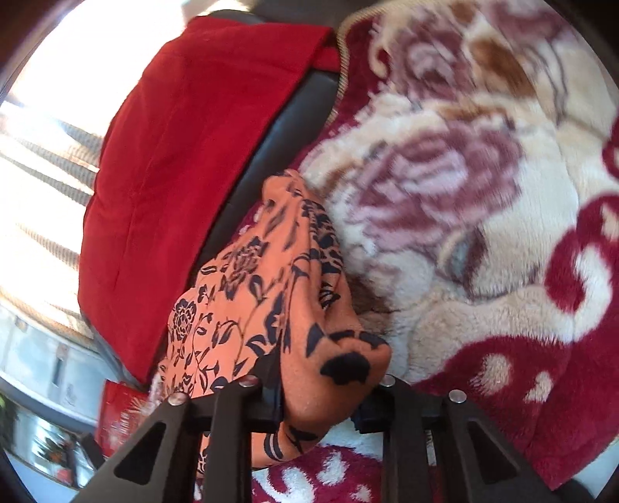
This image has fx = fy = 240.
### Any idea how far the blanket at <464, 194> is from the cloth at <271, 310>?
0.148 meters

### Need to know the nearer one: the blanket at <464, 194> or the cloth at <271, 310>.
The blanket

### Find the distance between the spot at <160, 144> and the camera.
0.397 meters

